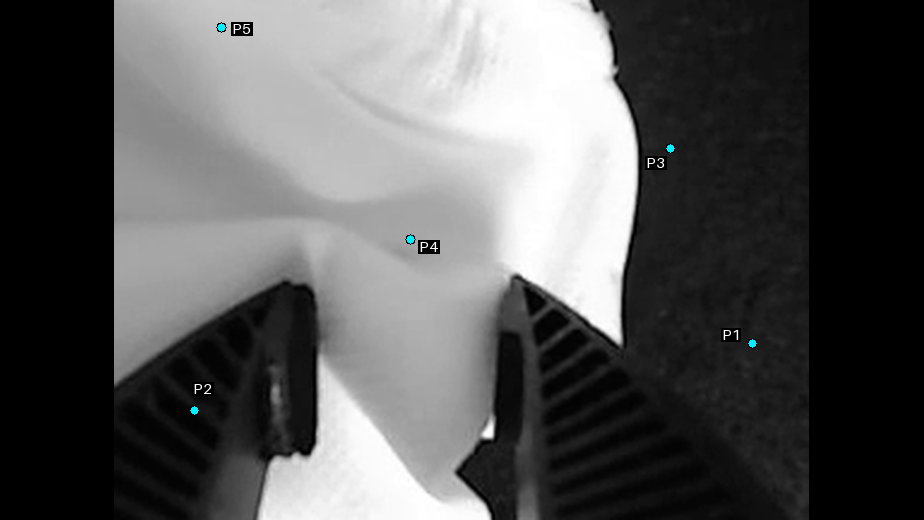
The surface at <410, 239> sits 140 mm from the camera.
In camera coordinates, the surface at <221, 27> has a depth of 133 mm.
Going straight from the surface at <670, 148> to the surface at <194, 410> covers 79 mm.
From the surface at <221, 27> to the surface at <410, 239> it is 36 mm.
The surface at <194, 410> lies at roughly 106 mm from the camera.
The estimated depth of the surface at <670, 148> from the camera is 154 mm.
